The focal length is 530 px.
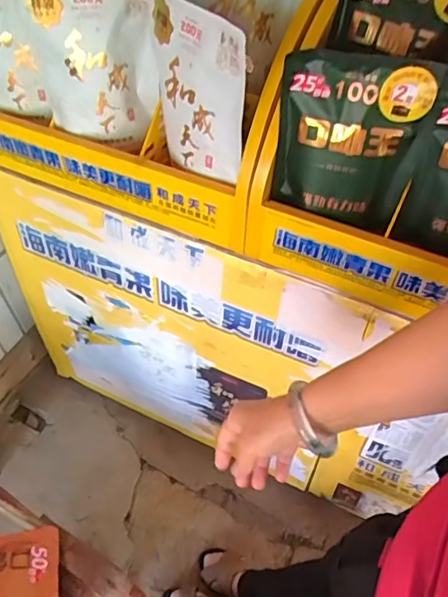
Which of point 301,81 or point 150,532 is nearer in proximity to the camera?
point 301,81

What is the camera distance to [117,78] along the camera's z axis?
72.8cm

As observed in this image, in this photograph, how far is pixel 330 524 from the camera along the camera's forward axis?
115.1cm

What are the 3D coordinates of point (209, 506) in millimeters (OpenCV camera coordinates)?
(-34, 482, 1184)

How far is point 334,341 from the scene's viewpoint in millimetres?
767

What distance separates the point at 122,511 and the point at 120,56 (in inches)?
37.89

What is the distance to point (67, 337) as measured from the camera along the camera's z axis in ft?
3.92

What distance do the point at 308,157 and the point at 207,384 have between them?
54.0 centimetres

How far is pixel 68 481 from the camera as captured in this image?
123.8 cm

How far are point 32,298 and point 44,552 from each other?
55.4cm

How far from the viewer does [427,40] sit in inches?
23.72

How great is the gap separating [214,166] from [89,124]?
0.21 meters

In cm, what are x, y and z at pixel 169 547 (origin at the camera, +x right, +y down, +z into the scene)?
(-12.4, 56.6, 115.4)

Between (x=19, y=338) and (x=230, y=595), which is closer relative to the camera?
(x=230, y=595)

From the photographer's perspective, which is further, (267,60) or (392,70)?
(267,60)

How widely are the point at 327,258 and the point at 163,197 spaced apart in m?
0.24

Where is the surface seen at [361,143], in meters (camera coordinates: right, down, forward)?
(0.147, -0.165, 0.584)

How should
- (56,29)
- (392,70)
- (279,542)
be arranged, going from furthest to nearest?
(279,542), (56,29), (392,70)

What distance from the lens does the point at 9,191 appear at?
93.0 cm

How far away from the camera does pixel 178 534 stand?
116.3cm

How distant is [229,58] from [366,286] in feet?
1.00

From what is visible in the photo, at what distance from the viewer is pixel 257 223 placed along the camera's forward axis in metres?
0.67

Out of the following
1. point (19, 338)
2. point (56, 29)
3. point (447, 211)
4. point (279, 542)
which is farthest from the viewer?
point (19, 338)
